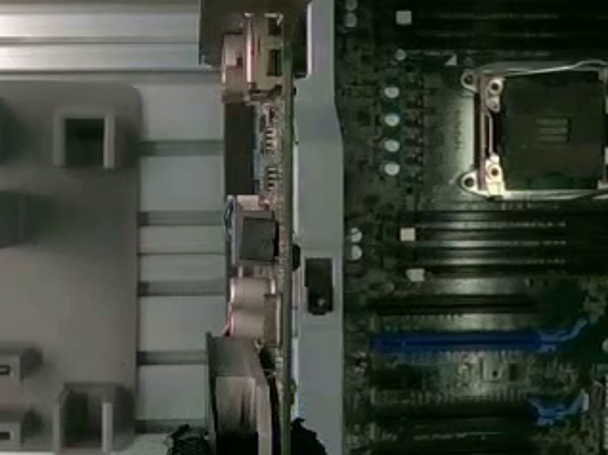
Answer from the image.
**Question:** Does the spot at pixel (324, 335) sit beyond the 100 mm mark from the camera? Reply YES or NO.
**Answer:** YES.

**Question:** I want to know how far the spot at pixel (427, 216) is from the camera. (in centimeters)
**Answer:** 42.3 cm.

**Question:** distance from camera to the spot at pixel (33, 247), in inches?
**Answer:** 16.0 in.

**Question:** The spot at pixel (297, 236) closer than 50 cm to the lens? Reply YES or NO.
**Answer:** YES.

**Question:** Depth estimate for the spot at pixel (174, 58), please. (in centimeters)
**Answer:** 41.9 cm.

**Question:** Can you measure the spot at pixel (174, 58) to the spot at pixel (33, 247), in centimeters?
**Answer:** 13.3 cm.

